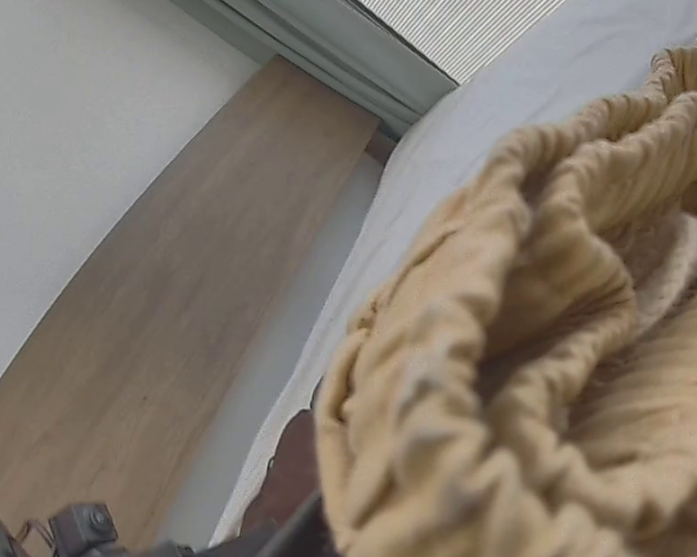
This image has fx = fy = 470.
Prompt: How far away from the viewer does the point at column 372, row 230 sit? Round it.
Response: Roughly 42 in.

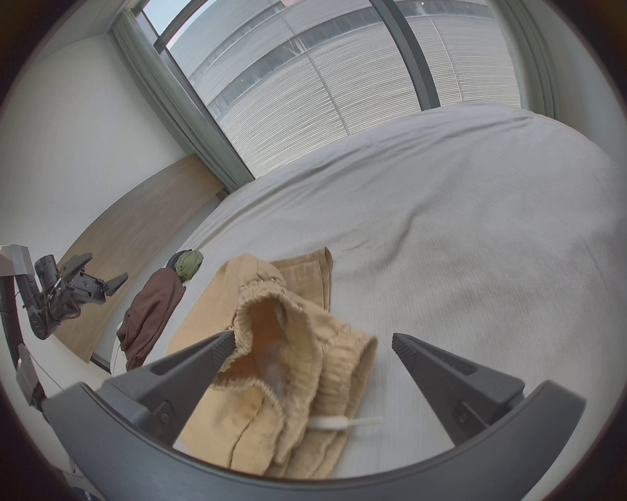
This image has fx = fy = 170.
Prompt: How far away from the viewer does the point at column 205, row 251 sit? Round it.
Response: Roughly 20 in.

